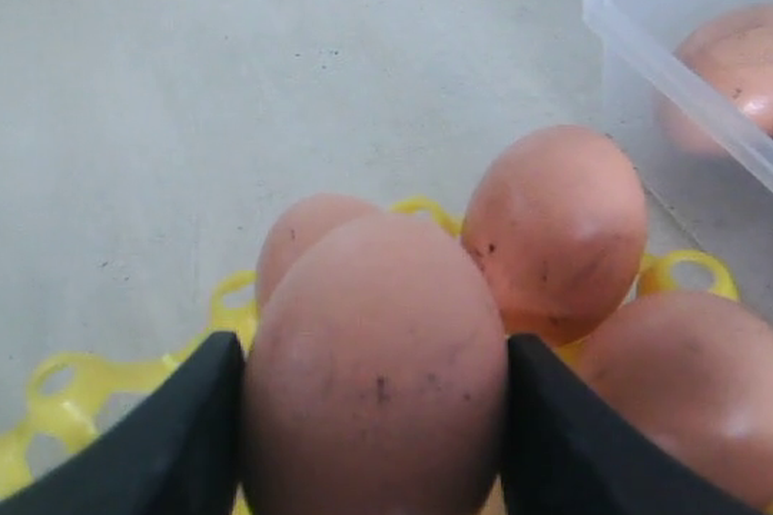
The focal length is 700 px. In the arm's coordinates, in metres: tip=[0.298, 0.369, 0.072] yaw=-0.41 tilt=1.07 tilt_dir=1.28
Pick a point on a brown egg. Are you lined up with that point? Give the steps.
Brown egg: at (374, 424)
Going straight down, the gripper lands at: (375, 382)
Offset right in the image: about 0.005 m
Offset up in the image: about -0.019 m
Image right, in the arm's axes = (cos(yaw), sin(yaw)) = (cos(-0.41), sin(-0.41)) = (0.917, -0.399)
Image up, in the arm's axes = (-sin(yaw), cos(yaw)) = (0.399, 0.917)
Move = offset right * image right + offset up * image up = 0.005 * (0.917, -0.399) + (-0.019) * (0.399, 0.917) = (-0.003, -0.019) m
Goal = tip + move = (0.298, 0.369) + (-0.003, -0.019) = (0.295, 0.350) m
Distance to move = sqrt((-0.003)^2 + (-0.019)^2) = 0.019 m
Lined up (within 0.02 m)? 0.019 < 0.02, so yes
